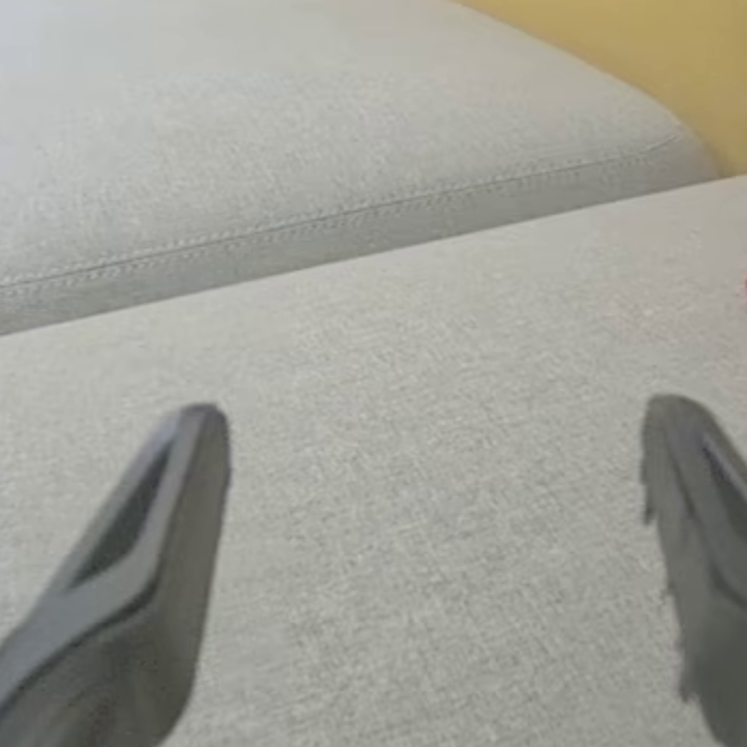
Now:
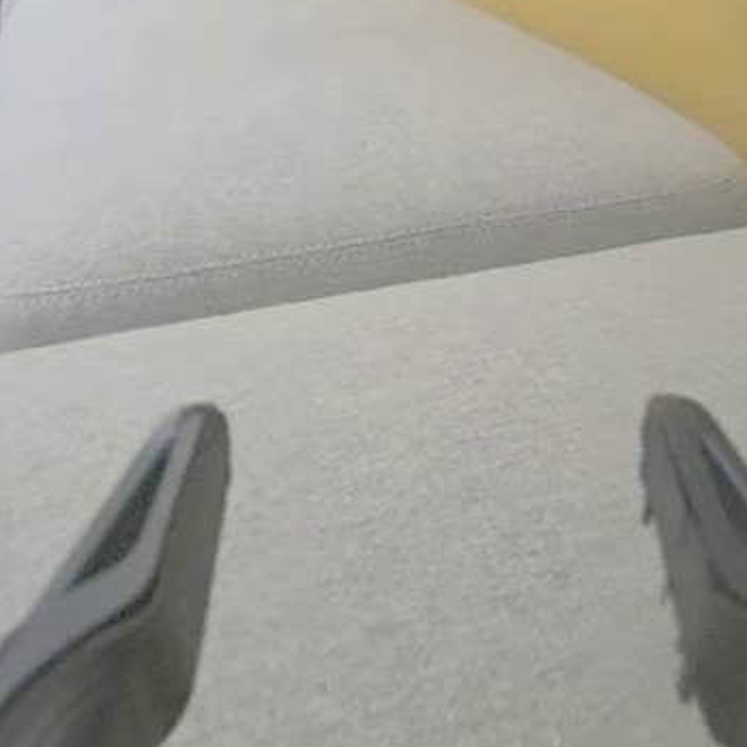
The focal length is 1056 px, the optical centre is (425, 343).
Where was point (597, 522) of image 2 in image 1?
[534, 499]
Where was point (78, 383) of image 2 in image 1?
out of view
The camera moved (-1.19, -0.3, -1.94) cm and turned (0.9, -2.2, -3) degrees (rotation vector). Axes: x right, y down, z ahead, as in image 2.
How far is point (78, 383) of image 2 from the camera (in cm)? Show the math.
Match in image 1: out of view, so can't triangulate
Estimated depth: about 42.1 cm
